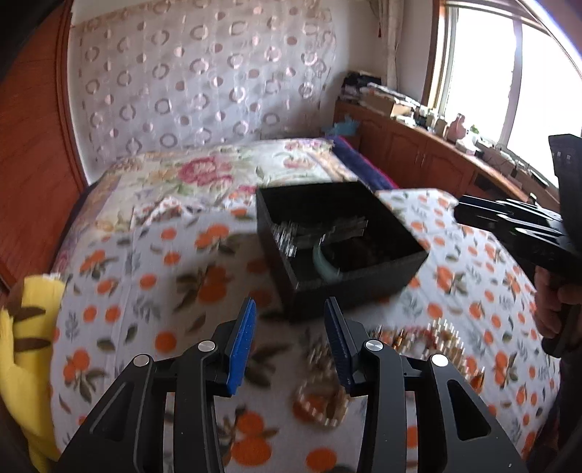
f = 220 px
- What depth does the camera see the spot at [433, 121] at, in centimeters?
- From the viewpoint of this photo, the spot at [433, 121] is 129.4 centimeters away.
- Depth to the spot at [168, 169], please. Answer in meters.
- The spot at [168, 169] appears at a camera distance of 0.959 meters.
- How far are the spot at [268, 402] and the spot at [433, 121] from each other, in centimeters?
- A string stretched from the spot at [268, 402] to the spot at [433, 121] would measure 197.1 centimeters.
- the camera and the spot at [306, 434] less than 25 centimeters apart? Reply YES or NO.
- YES.
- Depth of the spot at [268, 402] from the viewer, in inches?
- From the viewpoint of this photo, the spot at [268, 402] is 5.2 inches away.
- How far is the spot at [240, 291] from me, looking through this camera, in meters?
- The spot at [240, 291] is at a depth of 0.199 meters.
